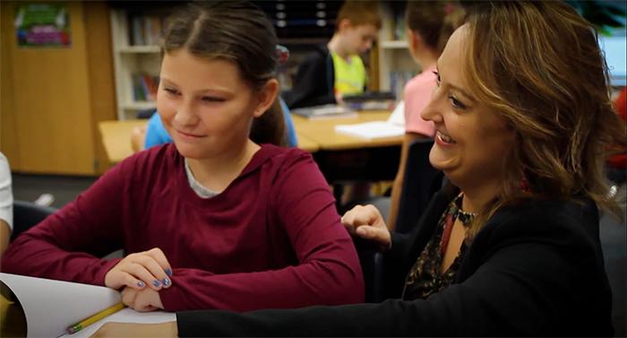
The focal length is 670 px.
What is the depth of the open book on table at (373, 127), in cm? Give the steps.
Opposite edges: (336, 131), (404, 105)
Actual span across the line of sight ~ 35.3 cm
Apparent span = sqrt((404 - 336)**2 + (131 - 105)**2) = 73 px
Depth = focal length * actual span / apparent span = 670 * 35.3 / 73 = 324.0 cm
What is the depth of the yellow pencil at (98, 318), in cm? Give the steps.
Opposite edges: (67, 332), (124, 304)
Actual span across the line of sight ~ 8.6 cm
Apparent span = sqrt((124 - 67)**2 + (332 - 304)**2) = 64 px
Depth = focal length * actual span / apparent span = 670 * 8.6 / 64 = 90.0 cm
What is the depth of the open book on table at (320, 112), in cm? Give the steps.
Opposite edges: (291, 113), (352, 109)
Actual span across the line of sight ~ 33.6 cm
Apparent span = sqrt((352 - 291)**2 + (113 - 109)**2) = 61 px
Depth = focal length * actual span / apparent span = 670 * 33.6 / 61 = 369.0 cm
